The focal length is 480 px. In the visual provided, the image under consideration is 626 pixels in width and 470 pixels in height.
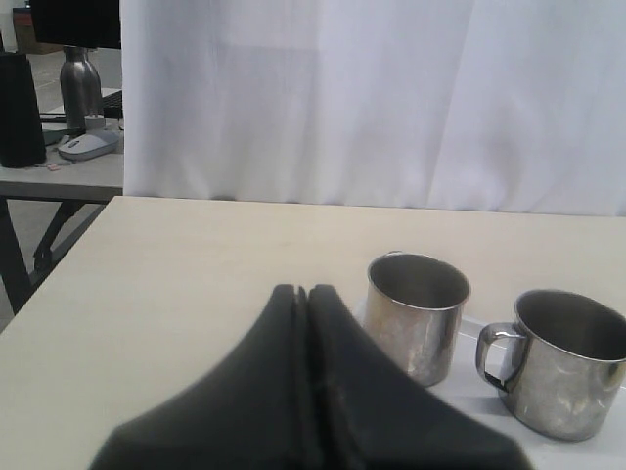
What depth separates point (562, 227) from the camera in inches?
26.76

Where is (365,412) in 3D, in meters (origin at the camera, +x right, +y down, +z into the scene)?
(0.007, 0.026, 0.063)

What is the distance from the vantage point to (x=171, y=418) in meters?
0.06

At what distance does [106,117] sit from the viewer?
1.09 meters

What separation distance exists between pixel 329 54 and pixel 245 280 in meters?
0.30

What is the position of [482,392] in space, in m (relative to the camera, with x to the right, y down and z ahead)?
(0.137, 0.143, 0.389)

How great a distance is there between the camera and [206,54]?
60.8 centimetres

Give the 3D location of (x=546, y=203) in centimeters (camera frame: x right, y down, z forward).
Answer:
(34.2, -1.4, 70.7)

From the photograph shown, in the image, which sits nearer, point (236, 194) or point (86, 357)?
point (86, 357)

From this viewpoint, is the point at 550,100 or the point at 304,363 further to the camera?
the point at 550,100

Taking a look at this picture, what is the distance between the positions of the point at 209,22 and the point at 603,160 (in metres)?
0.56

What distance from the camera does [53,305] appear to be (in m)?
0.46

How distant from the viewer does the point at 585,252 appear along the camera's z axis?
62.1 centimetres

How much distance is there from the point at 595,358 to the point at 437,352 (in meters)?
0.11

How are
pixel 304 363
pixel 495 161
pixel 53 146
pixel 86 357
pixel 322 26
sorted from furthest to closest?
1. pixel 53 146
2. pixel 495 161
3. pixel 322 26
4. pixel 86 357
5. pixel 304 363

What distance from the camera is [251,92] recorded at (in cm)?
62.8

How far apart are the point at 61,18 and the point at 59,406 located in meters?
0.72

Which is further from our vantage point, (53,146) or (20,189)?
(53,146)

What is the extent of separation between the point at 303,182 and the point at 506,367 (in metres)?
0.39

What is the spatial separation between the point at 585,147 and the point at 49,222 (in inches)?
39.02

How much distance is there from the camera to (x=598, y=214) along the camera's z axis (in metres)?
0.72

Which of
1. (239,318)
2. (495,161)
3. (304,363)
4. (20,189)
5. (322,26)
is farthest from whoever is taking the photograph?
(20,189)

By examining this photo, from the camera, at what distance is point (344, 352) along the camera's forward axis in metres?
0.08
